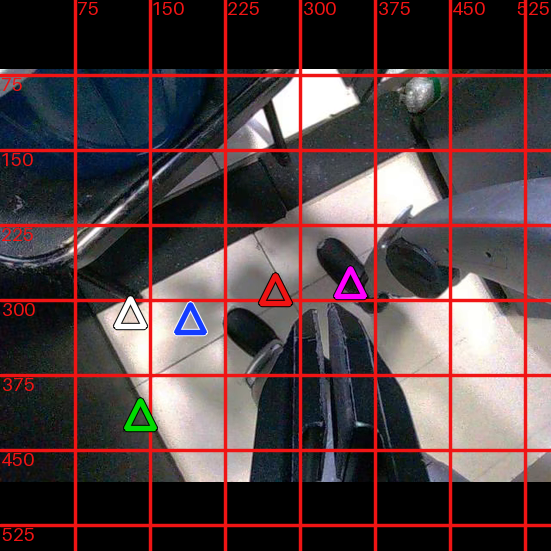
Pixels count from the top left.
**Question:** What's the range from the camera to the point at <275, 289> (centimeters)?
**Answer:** 70.4 cm

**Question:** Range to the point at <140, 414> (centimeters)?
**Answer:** 63.9 cm

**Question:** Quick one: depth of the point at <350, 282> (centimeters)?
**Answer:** 68.9 cm

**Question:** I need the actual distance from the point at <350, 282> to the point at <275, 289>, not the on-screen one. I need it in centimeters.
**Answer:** 14.9 cm

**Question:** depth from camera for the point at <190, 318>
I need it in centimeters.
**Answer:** 67.0 cm

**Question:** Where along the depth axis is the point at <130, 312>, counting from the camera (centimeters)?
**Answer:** 65.0 cm

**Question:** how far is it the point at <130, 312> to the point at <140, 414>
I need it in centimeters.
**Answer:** 18.9 cm

